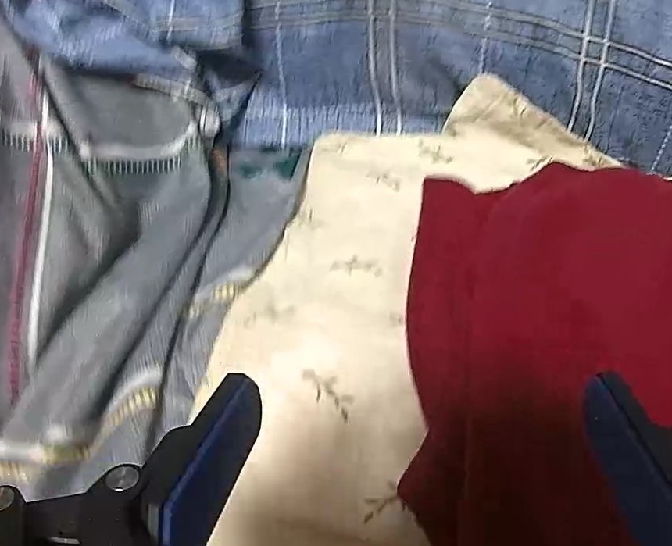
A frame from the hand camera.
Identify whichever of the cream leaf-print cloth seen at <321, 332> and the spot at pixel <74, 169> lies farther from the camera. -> the spot at pixel <74, 169>
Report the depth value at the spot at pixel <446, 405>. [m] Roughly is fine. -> ~0.16 m
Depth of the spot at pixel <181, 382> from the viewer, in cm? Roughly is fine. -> ~21 cm
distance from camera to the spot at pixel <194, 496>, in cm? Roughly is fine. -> ~8 cm
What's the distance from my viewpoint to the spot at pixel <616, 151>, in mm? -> ~300 mm
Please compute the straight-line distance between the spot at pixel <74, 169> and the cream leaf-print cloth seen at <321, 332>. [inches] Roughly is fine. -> ~7 in
